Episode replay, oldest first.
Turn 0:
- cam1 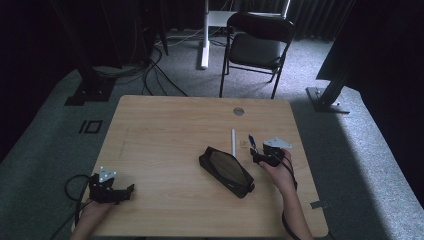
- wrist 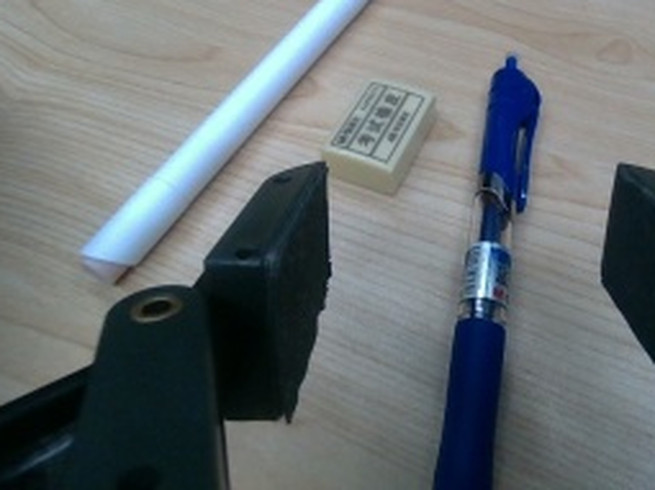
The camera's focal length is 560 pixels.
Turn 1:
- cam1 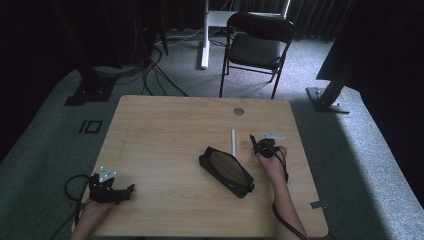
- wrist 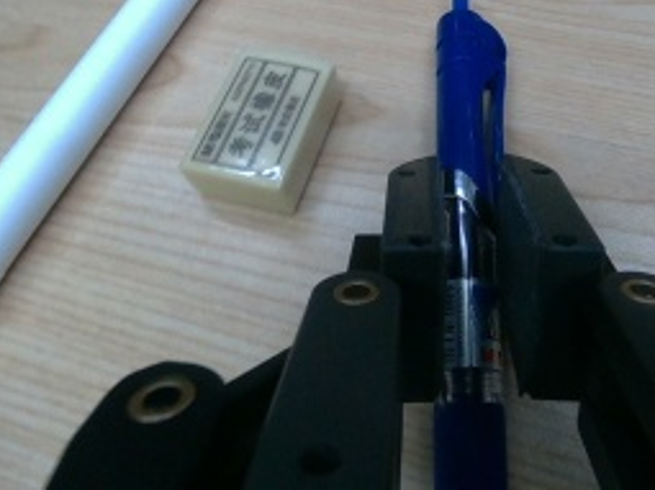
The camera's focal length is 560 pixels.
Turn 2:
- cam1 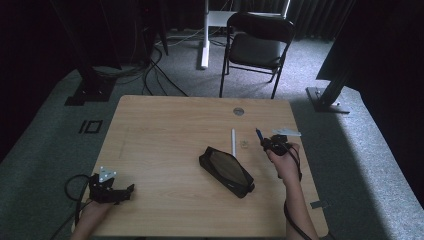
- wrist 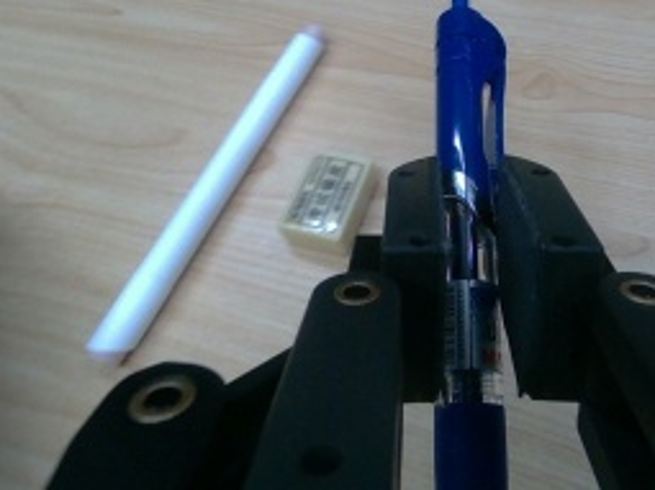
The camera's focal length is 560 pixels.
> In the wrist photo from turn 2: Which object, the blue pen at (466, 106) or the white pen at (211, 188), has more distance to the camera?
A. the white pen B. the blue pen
A.
